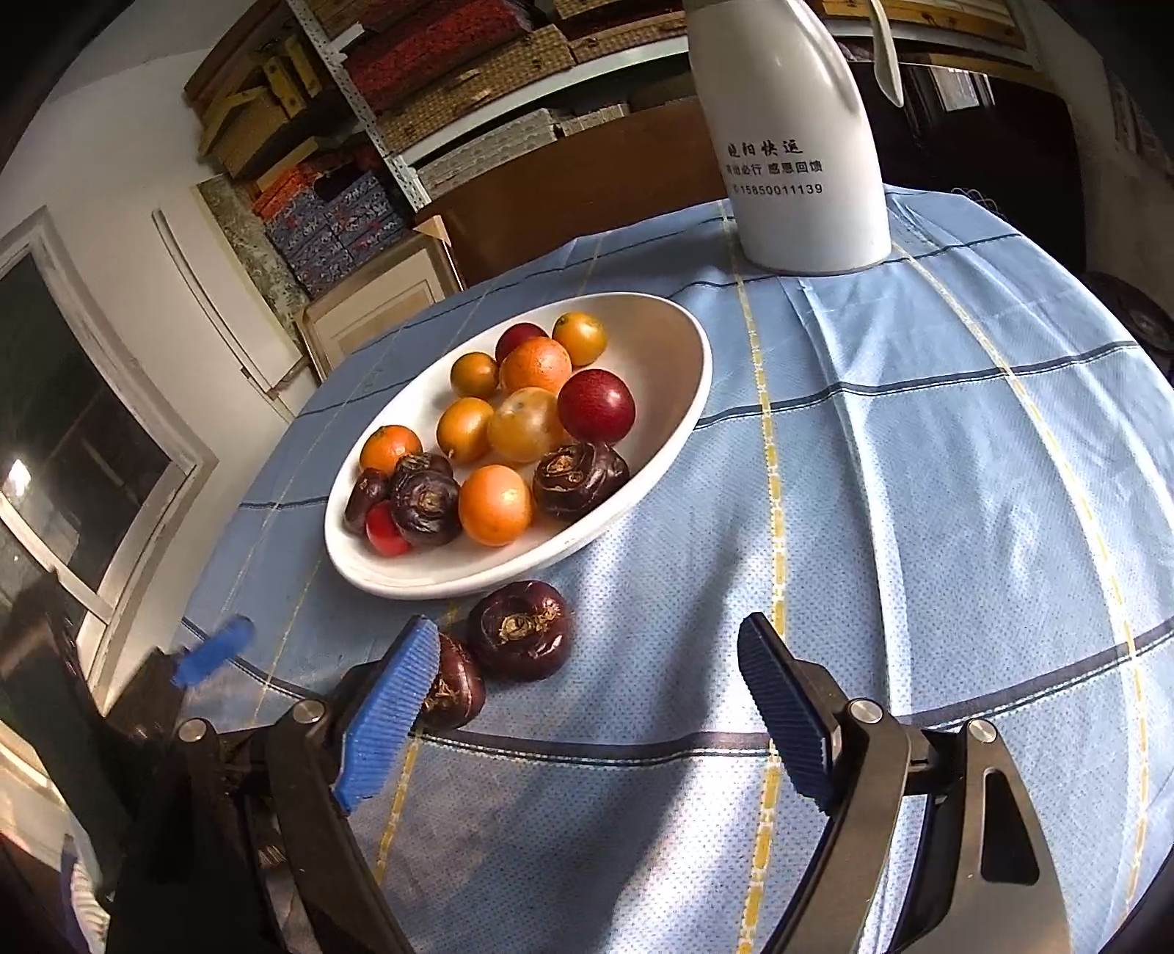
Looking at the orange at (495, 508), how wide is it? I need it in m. approx. 0.035 meters
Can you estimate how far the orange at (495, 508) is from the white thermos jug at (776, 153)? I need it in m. approx. 0.303 meters
